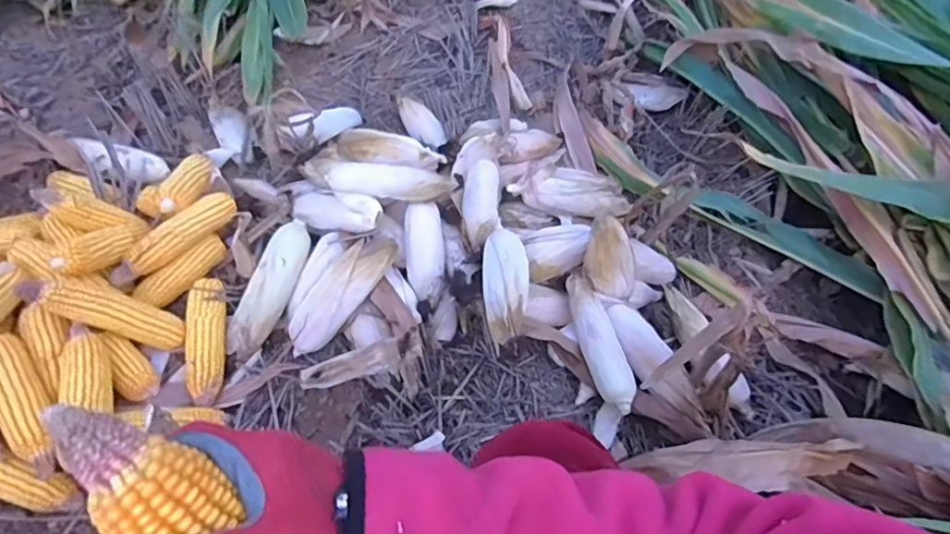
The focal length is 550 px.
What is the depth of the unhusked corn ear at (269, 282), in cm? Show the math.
Endpoints: (303, 224), (236, 359)
Real size ≈ 24.3 cm
Size in the image = √((303 - 236)² + (359 - 224)²) = 151 px
Depth = focal length × real size / size in the image = 550 × 24.3 / 151 = 88.5 cm
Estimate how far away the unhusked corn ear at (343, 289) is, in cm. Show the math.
Endpoints: (389, 237), (293, 354)
Real size ≈ 23.9 cm
Size in the image = √((389 - 293)² + (354 - 237)²) = 151 px
Depth = focal length × real size / size in the image = 550 × 23.9 / 151 = 87.1 cm
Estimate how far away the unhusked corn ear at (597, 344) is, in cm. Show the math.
Endpoints: (569, 275), (628, 413)
Real size ≈ 23.3 cm
Size in the image = √((628 - 569)² + (413 - 275)²) = 150 px
Depth = focal length × real size / size in the image = 550 × 23.3 / 150 = 85.4 cm
